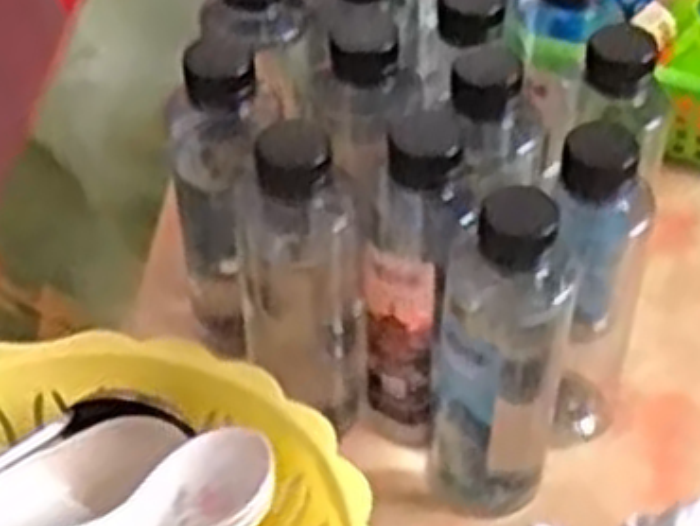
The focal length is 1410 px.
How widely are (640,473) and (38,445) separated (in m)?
0.287

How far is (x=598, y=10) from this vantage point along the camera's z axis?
691mm

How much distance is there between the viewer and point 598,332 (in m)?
0.731

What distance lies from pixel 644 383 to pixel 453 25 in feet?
0.698

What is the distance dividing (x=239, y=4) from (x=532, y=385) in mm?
234

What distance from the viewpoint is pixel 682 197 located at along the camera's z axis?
80.8 cm

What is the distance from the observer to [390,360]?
0.653 metres

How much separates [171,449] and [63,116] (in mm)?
302

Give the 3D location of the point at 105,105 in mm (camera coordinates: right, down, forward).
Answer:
(-149, -96, 869)

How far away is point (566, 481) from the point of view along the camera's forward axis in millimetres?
684

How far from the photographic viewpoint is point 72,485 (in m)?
0.620

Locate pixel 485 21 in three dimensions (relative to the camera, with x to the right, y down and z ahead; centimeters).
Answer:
(6.3, -11.2, 65.9)

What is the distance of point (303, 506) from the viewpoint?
0.617 meters

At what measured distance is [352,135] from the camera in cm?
66.7

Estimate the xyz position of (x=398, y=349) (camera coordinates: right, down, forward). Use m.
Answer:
(0.022, 0.039, 0.644)

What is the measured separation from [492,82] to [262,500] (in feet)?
0.678

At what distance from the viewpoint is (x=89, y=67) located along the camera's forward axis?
0.918 metres

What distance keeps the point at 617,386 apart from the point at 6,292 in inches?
13.00
